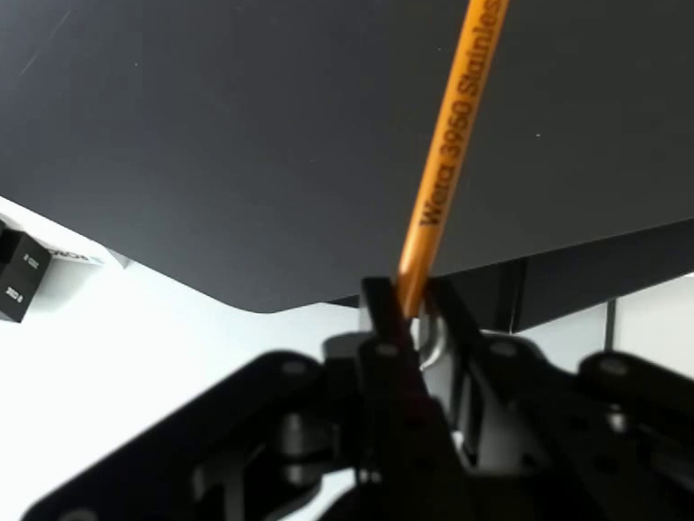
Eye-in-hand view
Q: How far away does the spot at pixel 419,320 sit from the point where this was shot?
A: ~17.1 cm
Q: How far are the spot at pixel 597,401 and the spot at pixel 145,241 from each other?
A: ~71.0 cm
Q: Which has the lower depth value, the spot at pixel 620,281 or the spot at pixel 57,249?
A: the spot at pixel 620,281
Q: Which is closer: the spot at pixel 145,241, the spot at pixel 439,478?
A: the spot at pixel 439,478
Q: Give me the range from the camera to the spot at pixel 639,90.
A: ~38.1 cm
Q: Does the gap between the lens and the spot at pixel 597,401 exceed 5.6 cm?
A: yes
